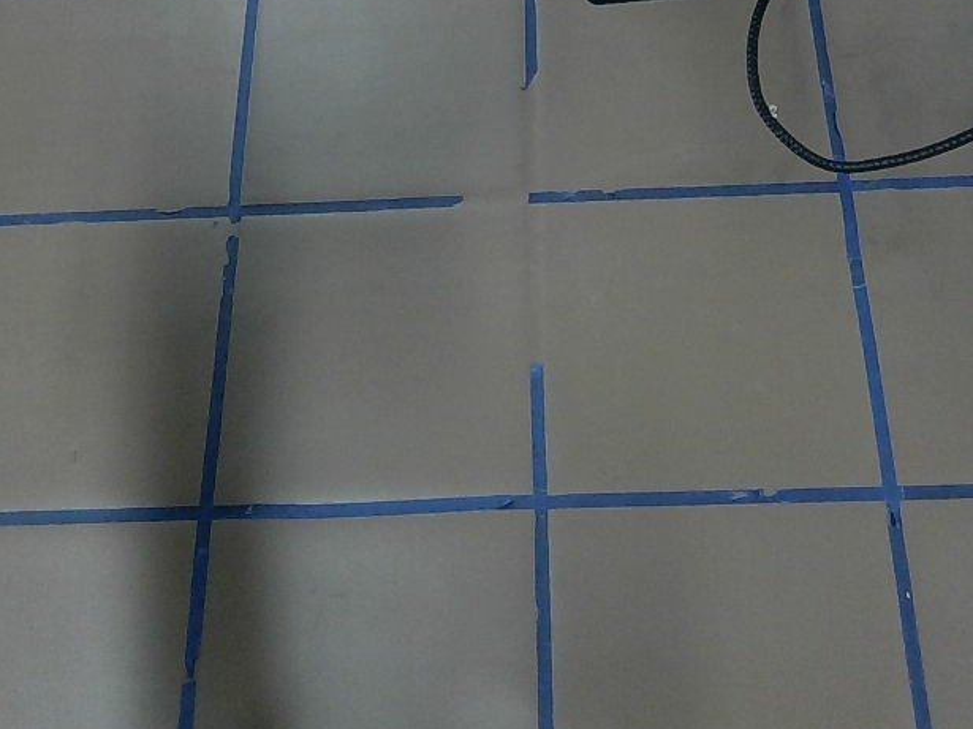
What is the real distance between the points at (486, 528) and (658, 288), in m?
0.22
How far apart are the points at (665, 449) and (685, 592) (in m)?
0.10
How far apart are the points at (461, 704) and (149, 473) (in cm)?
27.8
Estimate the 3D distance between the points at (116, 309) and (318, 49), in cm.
27.3
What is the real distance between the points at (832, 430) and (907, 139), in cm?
25.7
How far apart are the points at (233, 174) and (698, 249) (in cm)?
38.1
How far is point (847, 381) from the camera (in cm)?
80.8
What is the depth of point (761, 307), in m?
0.83
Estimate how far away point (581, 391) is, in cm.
81.9
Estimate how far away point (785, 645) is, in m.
0.74
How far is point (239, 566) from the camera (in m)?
0.78
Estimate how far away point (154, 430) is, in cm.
82.4
